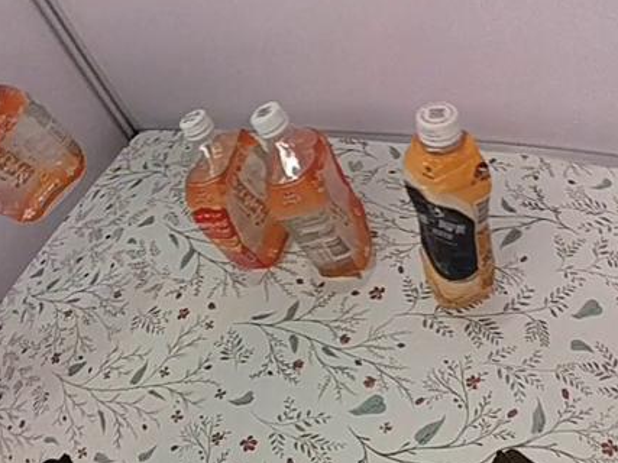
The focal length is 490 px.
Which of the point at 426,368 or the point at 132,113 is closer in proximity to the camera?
the point at 426,368

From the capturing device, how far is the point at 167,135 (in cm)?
88.7

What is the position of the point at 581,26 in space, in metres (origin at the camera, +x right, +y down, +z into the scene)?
(0.288, -0.213, 0.435)

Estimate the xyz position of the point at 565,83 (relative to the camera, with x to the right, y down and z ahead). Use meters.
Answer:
(0.295, -0.169, 0.498)

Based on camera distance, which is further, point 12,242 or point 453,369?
point 12,242

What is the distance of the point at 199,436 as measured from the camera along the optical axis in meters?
0.462

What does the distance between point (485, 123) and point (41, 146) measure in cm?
52.1

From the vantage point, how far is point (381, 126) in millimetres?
690

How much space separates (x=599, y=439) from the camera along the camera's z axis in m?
0.337

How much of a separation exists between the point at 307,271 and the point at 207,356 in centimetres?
14.8

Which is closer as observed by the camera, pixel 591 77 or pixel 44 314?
pixel 591 77

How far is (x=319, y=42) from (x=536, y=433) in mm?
517

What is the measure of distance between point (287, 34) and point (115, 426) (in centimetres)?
53.6

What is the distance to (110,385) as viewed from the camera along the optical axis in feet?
1.767

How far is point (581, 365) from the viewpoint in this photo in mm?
384

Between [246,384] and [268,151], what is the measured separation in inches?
9.25

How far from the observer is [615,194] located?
0.482 m

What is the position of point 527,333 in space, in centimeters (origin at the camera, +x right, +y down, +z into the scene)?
(20.4, 9.4, 42.3)

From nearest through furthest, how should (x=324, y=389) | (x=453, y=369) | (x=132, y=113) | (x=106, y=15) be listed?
(x=453, y=369) → (x=324, y=389) → (x=106, y=15) → (x=132, y=113)

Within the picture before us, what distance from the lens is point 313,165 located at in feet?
1.460

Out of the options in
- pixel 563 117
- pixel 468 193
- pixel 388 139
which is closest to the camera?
pixel 468 193

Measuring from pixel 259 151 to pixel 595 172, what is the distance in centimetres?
39.5

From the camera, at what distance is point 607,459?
0.323 meters
